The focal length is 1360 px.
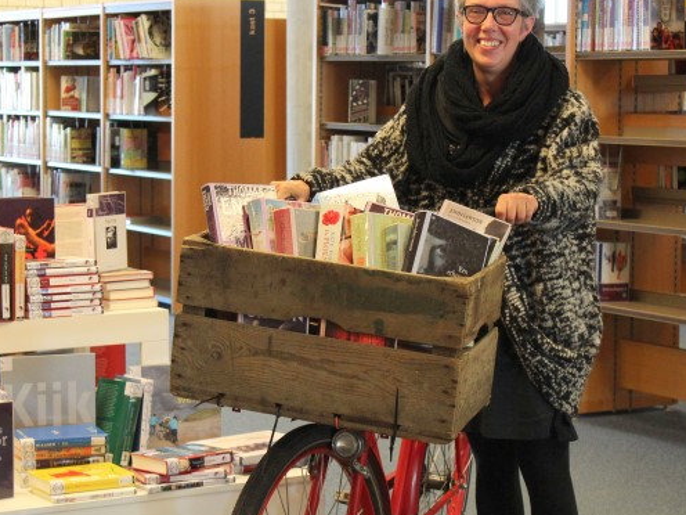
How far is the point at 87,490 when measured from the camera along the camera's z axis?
10.3 feet

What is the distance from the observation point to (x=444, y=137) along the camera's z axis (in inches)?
110

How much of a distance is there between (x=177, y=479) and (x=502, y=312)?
3.17 feet

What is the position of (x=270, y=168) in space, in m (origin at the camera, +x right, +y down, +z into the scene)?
(-0.49, -0.60, 9.22)

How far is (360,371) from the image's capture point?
2.34 m

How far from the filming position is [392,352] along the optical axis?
7.64ft

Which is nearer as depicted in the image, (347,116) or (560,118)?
(560,118)

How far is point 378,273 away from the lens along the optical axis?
7.64 feet

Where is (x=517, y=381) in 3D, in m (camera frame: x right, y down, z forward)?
(0.35, 0.25, 2.77)

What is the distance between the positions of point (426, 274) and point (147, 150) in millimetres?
7241

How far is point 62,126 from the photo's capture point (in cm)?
1035

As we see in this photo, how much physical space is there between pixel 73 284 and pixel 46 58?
7.39m

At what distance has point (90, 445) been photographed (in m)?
3.31

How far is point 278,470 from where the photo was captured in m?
2.44

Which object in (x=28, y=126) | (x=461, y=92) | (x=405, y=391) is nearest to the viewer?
(x=405, y=391)

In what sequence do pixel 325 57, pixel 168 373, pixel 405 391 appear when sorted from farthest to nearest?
1. pixel 325 57
2. pixel 168 373
3. pixel 405 391

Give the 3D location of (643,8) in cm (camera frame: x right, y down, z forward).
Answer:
(129, -106, 585)

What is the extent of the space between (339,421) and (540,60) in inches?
34.1

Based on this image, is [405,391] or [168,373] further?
[168,373]

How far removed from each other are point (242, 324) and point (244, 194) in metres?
0.26

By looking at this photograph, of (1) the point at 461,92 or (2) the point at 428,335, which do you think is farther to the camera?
(1) the point at 461,92

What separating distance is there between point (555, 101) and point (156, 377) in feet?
4.49

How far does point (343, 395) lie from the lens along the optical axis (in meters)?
2.34
